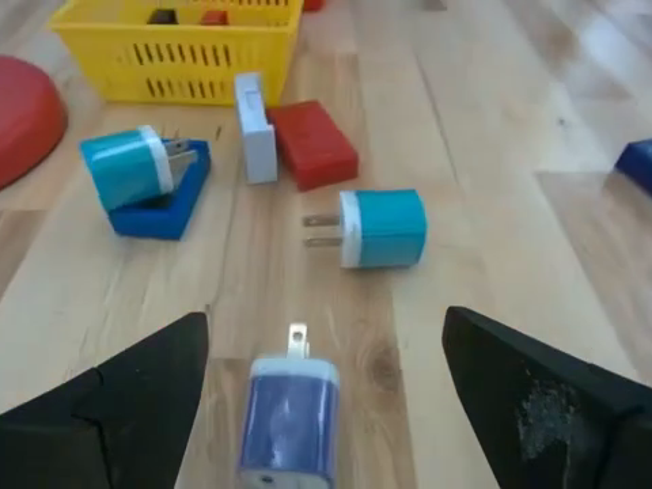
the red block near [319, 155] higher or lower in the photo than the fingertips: higher
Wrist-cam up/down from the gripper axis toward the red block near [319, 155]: up
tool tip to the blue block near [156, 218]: 5.0 in
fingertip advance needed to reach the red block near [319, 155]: 5.5 in
